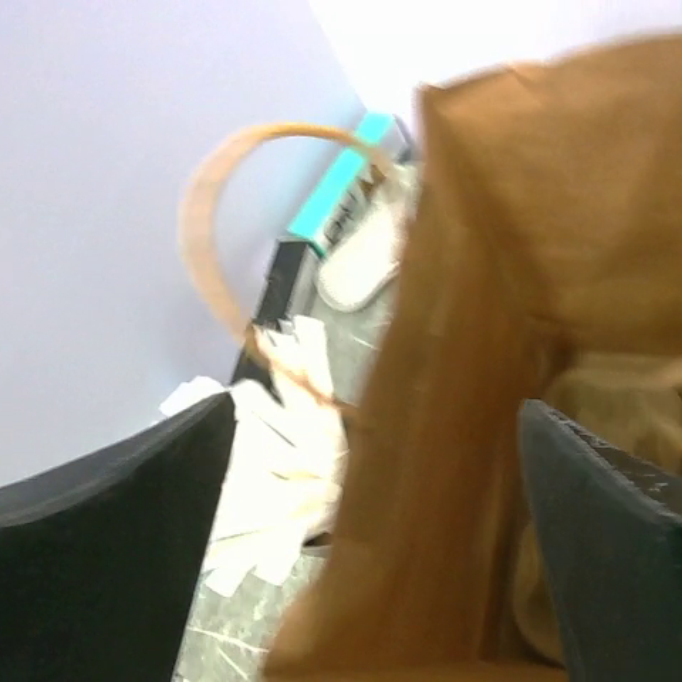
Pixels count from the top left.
how far ahead of the gripper tips is the paper bag @ [556, 284] along its axis
20.4 cm
Measure the sideways offset of the paper bag @ [556, 284] from the jaws.
Right: 11.6 cm
